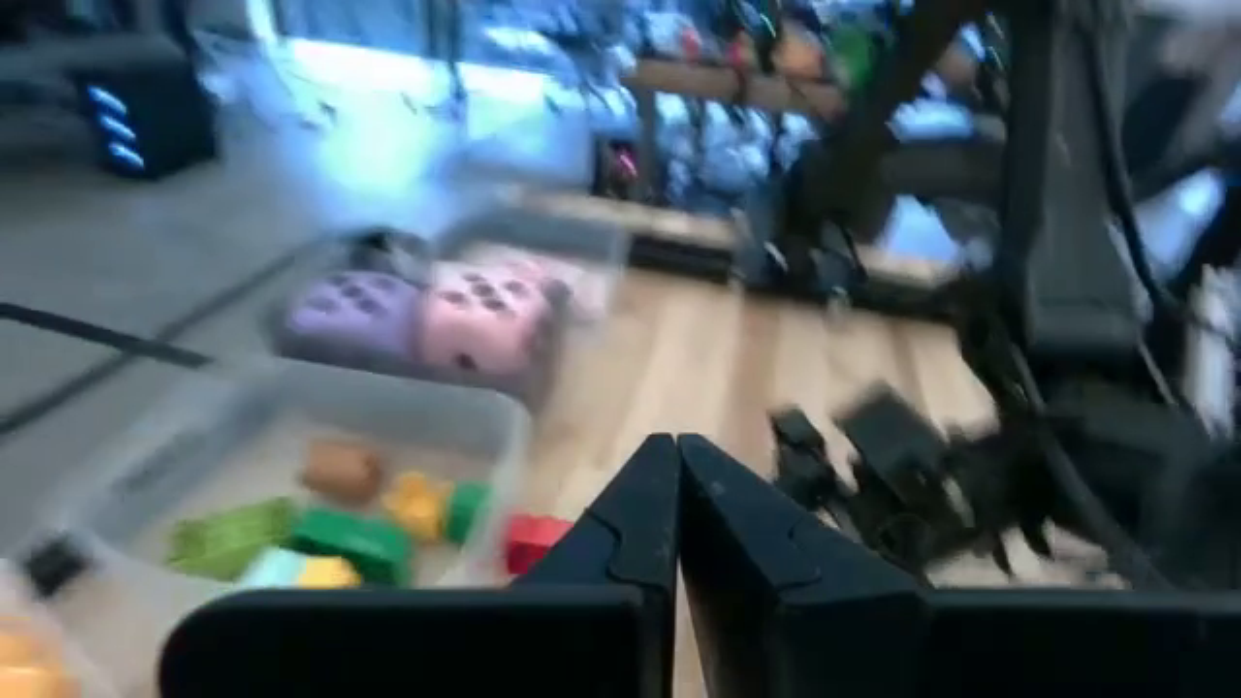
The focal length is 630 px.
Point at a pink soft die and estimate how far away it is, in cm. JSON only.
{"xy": [489, 309], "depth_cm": 45.4}
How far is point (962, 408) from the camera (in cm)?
54.2
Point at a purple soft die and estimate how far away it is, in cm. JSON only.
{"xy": [355, 311], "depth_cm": 43.6}
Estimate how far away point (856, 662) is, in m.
0.04
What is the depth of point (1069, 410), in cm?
28.4
